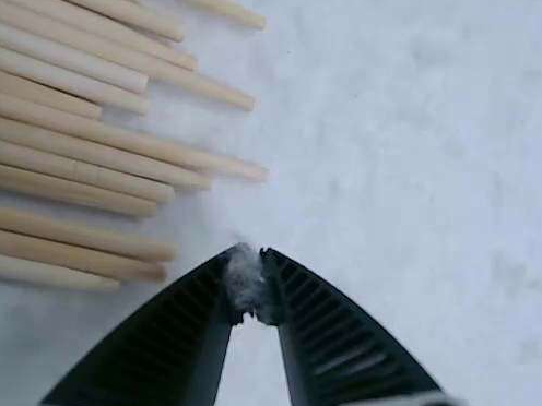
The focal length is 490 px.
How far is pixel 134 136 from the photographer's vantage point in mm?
137

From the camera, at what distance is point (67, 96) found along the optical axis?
13.2 cm

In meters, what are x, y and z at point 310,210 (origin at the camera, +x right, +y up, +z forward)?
(0.013, -0.002, 0.156)

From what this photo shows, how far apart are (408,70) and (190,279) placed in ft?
0.350

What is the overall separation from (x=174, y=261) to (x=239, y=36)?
71mm

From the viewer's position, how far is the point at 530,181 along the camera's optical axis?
0.184 meters

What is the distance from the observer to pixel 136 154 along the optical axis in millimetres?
138

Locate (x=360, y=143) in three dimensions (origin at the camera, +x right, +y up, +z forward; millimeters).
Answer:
(30, 20, 162)

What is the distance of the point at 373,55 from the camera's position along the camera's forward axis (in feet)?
0.546

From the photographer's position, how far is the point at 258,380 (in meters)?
0.146

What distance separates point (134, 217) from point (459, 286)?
11.2 centimetres

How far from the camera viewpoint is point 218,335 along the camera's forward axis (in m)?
0.109

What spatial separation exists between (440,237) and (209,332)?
3.91 inches

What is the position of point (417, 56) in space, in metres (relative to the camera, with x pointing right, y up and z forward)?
(0.052, 0.052, 0.172)

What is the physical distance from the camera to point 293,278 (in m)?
0.118

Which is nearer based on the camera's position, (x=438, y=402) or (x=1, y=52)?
(x=438, y=402)

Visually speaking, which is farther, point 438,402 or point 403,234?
point 403,234

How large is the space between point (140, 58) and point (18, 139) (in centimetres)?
3.8

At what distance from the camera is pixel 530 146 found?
0.185 metres

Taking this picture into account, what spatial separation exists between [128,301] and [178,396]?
5.3 centimetres

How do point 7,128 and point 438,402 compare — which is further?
point 7,128
